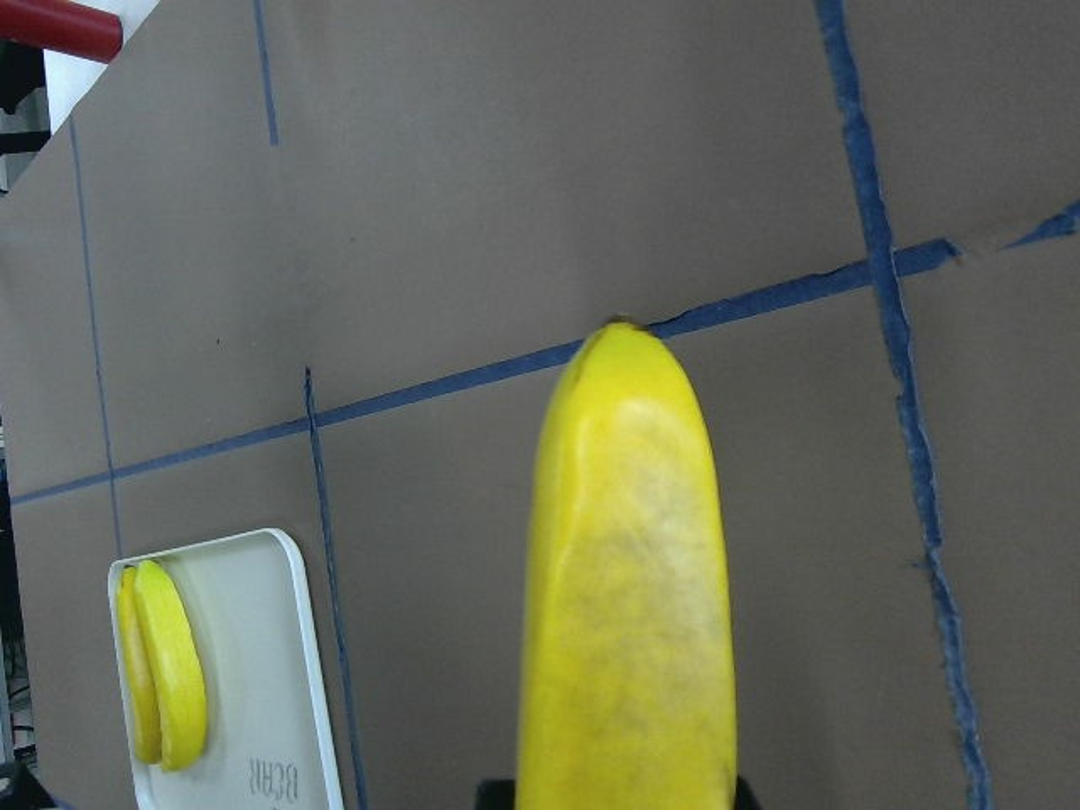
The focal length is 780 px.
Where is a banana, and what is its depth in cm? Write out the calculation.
Pixel: (628, 665)
Endpoints: (529, 566), (726, 566)
Span in the image = 726 - 529 = 197 px
Actual span ≈ 3.5 cm
Distance from the camera = focal length * actual span / span in the image = 780 * 3.5 / 197 = 13.9 cm
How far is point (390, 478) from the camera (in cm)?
50.2
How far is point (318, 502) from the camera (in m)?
0.56
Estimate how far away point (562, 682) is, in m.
0.13
